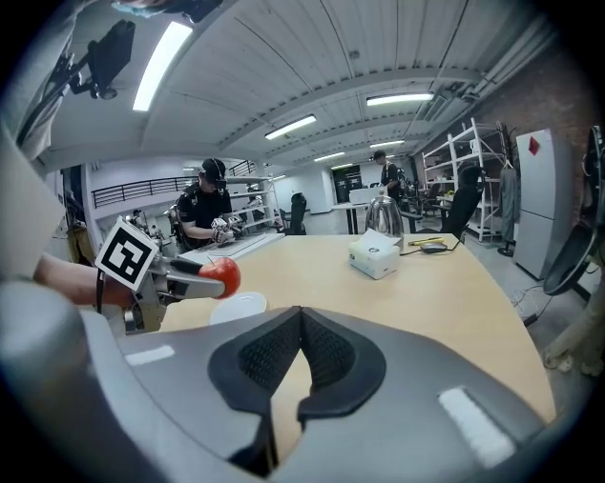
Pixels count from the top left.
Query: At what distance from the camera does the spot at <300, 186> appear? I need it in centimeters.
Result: approximately 507.1 centimeters
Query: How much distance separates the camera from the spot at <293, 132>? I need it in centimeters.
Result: approximately 320.2 centimeters
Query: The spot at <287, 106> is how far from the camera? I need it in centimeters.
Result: approximately 196.6 centimeters
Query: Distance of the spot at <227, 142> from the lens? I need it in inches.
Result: approximately 107.5 inches
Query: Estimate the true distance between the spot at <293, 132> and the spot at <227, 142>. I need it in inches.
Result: approximately 65.9 inches
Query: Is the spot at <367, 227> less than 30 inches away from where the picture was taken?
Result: yes
